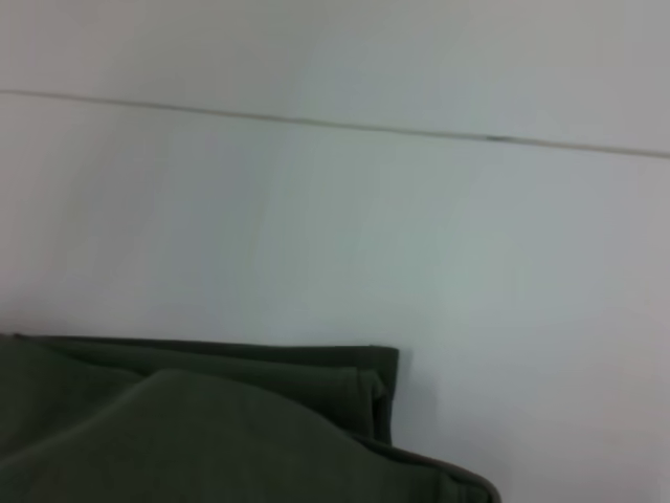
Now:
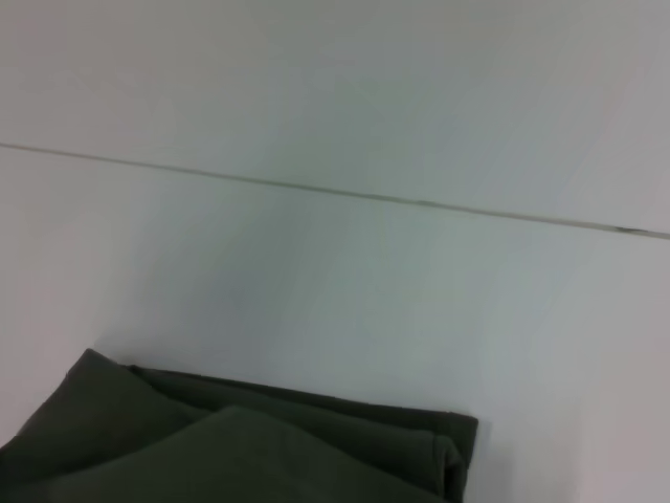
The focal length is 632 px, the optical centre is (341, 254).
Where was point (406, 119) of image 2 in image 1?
[279, 34]
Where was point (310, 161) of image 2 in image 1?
[177, 82]
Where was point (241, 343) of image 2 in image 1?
[110, 280]
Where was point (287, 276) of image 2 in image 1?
[158, 206]
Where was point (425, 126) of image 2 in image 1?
[299, 41]
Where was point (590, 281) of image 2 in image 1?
[464, 194]
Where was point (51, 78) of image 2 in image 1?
out of view
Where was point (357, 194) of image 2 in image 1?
[230, 115]
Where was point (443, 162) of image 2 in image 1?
[319, 79]
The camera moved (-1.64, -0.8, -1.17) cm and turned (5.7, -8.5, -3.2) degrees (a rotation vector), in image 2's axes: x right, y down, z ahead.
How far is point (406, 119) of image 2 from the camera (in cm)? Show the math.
In image 1: (279, 34)
Lens distortion: small
Without the rotation = (279, 34) rotated by (-5.7, 8.5, 3.2) degrees = (384, 102)
Disparity in x = 384 - 406 = -22 px
Pixels from centre = 384 - 341 = 43 px
Depth = (focal length × move right - pixels from centre × move ahead) / disparity = (632 × (-1.64) - 43 × (-1.17)) / (-22) = (-1036.48 - (-50.31)) / (-22) = -986.17 / (-22) = 44.8 cm
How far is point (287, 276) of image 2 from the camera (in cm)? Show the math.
In image 1: (158, 206)
Lens distortion: small
Without the rotation = (158, 206) rotated by (-5.7, 8.5, 3.2) degrees = (258, 262)
Disparity in x = 258 - 287 = -29 px
Pixels from centre = 258 - 341 = -83 px
Depth = (focal length × move right - pixels from centre × move ahead) / disparity = (632 × (-1.64) - (-83) × (-1.17)) / (-29) = (-1036.48 - 97.11) / (-29) = -1133.59 / (-29) = 39.1 cm
